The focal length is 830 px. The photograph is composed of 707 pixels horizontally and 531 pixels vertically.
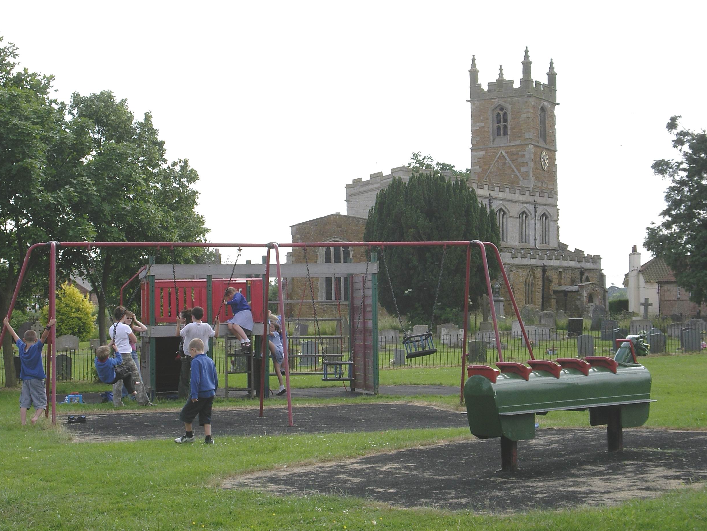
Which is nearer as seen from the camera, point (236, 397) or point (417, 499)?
point (417, 499)

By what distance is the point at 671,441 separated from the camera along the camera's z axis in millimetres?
10236

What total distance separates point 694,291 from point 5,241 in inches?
1409

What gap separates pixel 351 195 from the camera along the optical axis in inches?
2704

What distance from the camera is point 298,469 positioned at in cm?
896

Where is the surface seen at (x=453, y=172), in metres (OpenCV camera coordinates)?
(8.74, -8.15, 72.51)

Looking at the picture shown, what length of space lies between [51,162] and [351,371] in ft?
30.6

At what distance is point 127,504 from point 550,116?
243ft

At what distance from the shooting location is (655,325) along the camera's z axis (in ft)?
126

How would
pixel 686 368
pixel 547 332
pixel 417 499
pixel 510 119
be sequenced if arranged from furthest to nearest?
pixel 510 119
pixel 547 332
pixel 686 368
pixel 417 499

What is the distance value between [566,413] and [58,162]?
13923 mm

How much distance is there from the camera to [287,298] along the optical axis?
50.6 metres

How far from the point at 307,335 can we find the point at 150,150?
1259 centimetres

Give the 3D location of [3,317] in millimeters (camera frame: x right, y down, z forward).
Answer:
(-8970, 1329, 21176)

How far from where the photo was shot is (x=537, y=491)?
7482 millimetres

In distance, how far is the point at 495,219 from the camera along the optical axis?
5356cm

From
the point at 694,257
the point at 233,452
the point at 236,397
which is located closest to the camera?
the point at 233,452

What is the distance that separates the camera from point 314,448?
1019 cm

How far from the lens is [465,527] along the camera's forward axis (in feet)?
20.6

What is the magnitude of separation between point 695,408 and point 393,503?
8609 mm

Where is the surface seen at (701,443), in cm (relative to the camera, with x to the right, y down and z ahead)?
(421, 214, 1002)

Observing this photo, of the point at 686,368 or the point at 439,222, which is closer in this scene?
the point at 686,368
